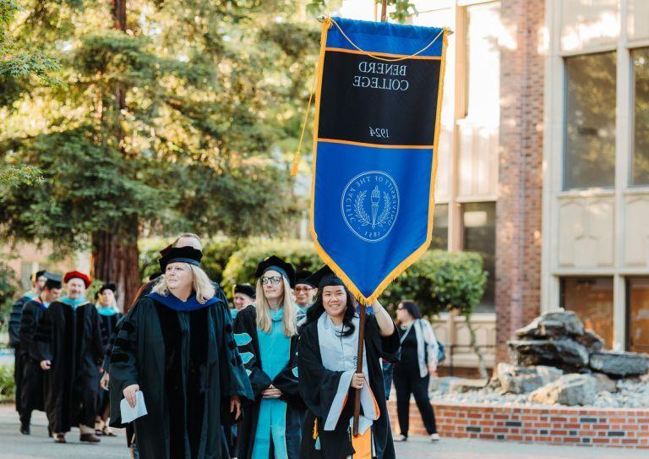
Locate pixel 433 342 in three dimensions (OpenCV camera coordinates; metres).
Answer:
(1.32, 1.38, 14.61)

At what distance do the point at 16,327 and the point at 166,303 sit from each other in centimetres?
908

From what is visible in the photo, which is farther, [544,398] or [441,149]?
[441,149]

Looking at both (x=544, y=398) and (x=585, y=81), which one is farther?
(x=585, y=81)

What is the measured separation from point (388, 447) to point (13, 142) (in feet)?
40.7

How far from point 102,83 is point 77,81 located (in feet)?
1.41

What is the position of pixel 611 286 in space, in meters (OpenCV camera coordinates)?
(5.03, 0.99, 21.09)

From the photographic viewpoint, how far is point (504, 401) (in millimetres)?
15969

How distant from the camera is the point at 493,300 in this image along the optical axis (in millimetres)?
23062

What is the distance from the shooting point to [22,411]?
15.0 meters

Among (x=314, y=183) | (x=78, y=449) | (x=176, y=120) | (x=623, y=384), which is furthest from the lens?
(x=176, y=120)

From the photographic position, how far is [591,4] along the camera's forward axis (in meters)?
21.0

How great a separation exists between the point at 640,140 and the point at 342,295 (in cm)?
1384

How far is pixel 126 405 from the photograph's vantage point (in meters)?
7.64

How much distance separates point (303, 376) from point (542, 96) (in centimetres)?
1462

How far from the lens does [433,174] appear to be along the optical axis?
27.3 ft

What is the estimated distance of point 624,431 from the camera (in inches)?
554

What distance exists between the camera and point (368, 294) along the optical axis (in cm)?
801

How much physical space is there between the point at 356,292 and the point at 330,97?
134cm

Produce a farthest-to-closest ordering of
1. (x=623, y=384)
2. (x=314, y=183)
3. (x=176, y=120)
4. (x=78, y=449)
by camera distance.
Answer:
1. (x=176, y=120)
2. (x=623, y=384)
3. (x=78, y=449)
4. (x=314, y=183)

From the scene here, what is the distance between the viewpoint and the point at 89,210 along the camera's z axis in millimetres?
18969

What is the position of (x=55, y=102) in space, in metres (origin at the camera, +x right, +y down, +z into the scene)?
(-4.49, -2.12, 20.08)
